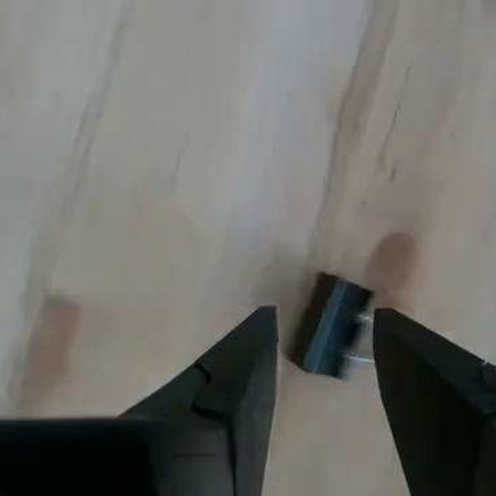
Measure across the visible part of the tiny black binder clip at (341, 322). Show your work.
Actual size ≈ 3.3 cm
Endpoints: (324, 375), (355, 283)
Apparent size = √((355 − 324)² + (375 − 283)²) = 97 px
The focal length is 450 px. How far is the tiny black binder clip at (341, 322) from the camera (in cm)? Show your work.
Distance from the camera = focal length × actual size ÷ apparent size = 450 × 3.3 ÷ 97 = 15.3 cm
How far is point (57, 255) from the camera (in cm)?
14.1
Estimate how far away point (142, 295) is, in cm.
14.5
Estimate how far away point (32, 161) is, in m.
0.14
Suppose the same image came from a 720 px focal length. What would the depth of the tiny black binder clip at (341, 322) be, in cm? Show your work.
Distance from the camera = focal length × actual size ÷ apparent size = 720 × 3.3 ÷ 97 = 24.5 cm
